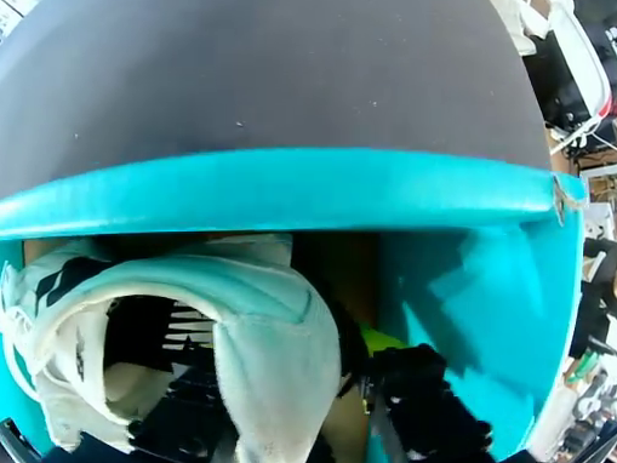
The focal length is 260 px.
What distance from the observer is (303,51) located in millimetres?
165

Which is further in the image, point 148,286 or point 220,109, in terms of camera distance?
point 220,109

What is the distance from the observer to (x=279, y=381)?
0.057 m

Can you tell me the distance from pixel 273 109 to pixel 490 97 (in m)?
0.205

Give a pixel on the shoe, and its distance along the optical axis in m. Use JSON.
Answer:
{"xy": [275, 354], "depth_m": 0.059}

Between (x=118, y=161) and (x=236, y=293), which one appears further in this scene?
(x=118, y=161)

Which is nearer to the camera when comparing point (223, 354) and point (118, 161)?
point (223, 354)

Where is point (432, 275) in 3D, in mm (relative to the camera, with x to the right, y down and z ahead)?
(49, 18, 93)

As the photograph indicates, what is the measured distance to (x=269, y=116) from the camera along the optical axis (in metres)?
0.165

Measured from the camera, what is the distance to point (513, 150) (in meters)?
0.178

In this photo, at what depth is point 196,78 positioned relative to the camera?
0.161 m

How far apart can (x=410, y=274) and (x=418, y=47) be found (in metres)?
0.200

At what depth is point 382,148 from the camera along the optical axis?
16.9 centimetres

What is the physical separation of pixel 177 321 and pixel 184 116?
142mm

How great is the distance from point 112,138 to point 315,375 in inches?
8.78

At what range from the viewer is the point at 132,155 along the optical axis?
0.159m

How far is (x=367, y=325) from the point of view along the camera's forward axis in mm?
164

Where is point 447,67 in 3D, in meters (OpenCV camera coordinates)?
(0.127, -0.149, 0.172)
